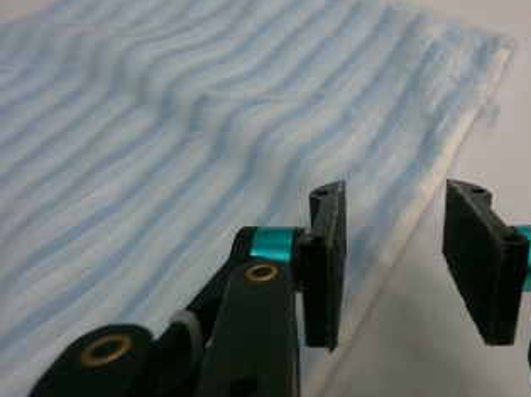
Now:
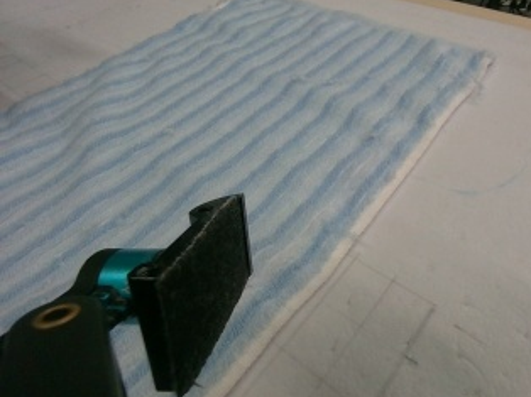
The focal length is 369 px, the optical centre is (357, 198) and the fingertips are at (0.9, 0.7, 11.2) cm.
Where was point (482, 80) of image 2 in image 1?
[497, 90]
